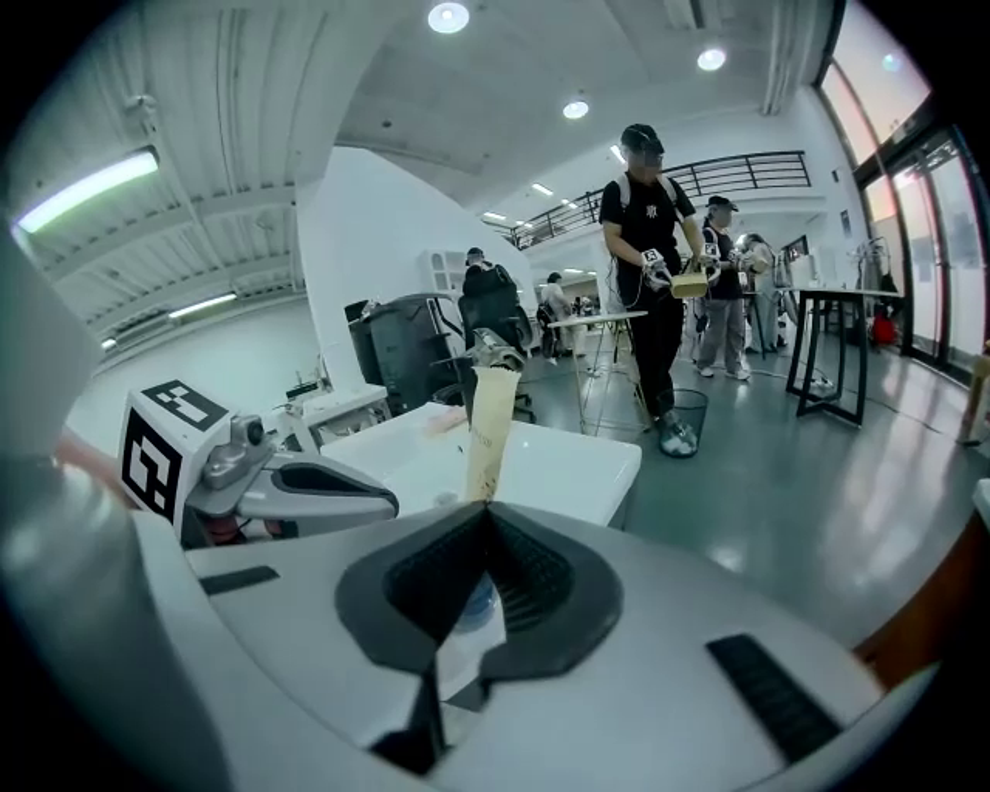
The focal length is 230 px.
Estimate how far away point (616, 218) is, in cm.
94.2
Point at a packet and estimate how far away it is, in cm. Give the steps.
Location: (491, 435)
Edge pixels: (469, 432), (508, 436)
Size in the image = √((508 - 469)² + (436 - 432)²) = 39 px
Actual size ≈ 2.4 cm
Distance from the camera = focal length × actual size / size in the image = 230 × 2.4 / 39 = 14.2 cm
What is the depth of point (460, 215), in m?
3.280
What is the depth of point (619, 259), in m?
1.053
